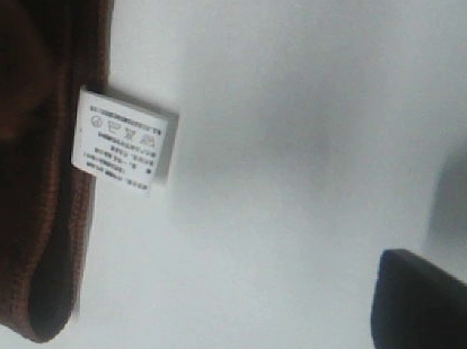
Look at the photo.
Distance of the tag @ x=125, y=137 from the gripper fingertips (centimeters)? Tell me briefly.
Around 6.0 centimetres to the tag @ x=125, y=137.
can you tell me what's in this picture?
a brown item with stitched edges and a small white printed label lies on a pale surface, with a dark rounded shape at the lower right.
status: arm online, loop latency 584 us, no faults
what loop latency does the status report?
the loop latency is 584 us.
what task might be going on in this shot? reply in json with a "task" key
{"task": "possibly handling or picking up a brown fabric item from a white surface"}
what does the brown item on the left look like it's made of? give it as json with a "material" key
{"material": "fabric"}
